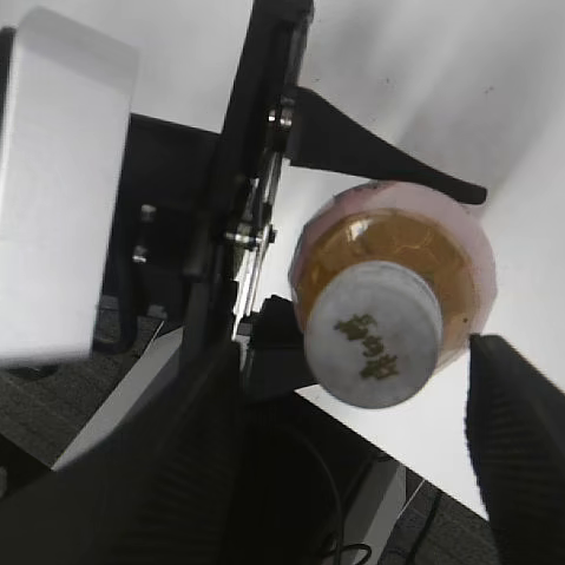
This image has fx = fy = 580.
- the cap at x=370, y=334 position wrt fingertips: 0 centimetres right, 1 centimetre up and 0 centimetres forward.
